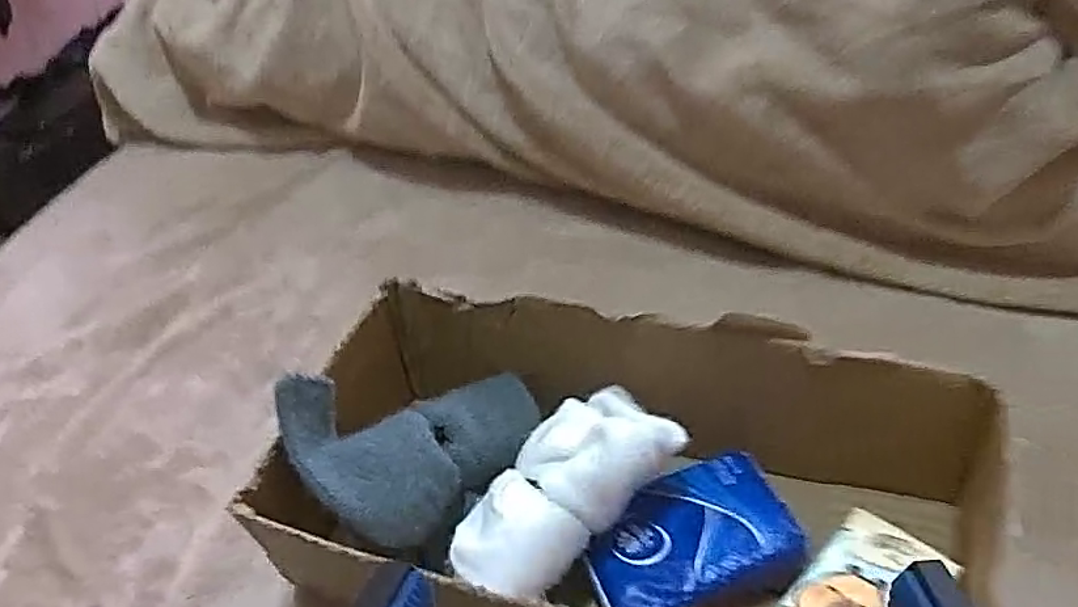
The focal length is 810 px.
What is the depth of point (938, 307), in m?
0.419
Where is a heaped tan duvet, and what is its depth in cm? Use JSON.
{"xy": [937, 25], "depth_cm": 35.7}
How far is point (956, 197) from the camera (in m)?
0.399
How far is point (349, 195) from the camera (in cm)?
52.7
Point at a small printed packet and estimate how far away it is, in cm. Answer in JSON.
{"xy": [845, 602], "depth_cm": 25.4}
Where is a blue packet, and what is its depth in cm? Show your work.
Location: (701, 556)
Edges: (591, 584), (788, 507)
Span in pixels = √((788 - 591)² + (584 - 507)²) = 212 px
Real span ≈ 7.5 cm
Distance from the camera = focal length × real span / span in pixels = 810 × 7.5 / 212 = 28.7 cm
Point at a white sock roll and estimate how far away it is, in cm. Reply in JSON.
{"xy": [557, 523], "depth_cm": 26.5}
